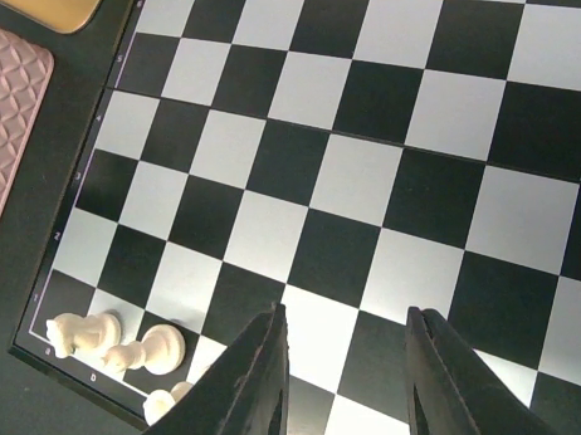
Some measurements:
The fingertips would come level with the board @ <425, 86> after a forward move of 0.117 m.
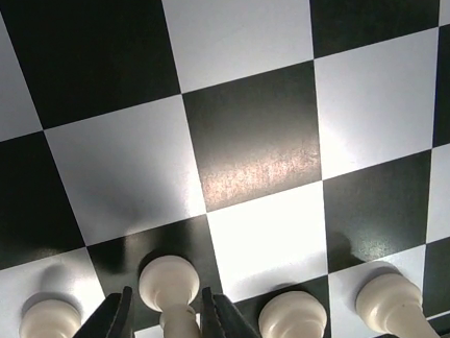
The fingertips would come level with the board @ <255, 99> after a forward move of 0.020 m.
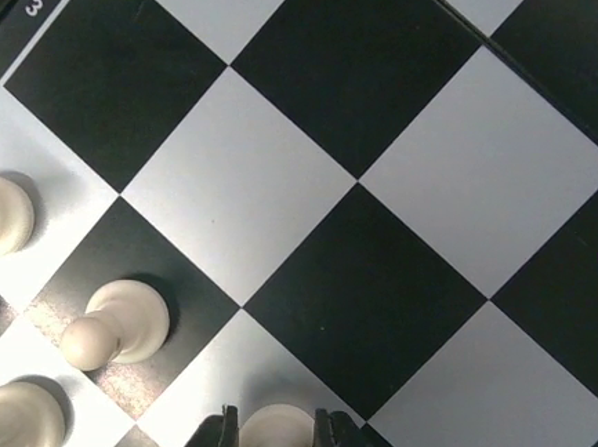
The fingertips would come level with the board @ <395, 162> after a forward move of 0.022 m.
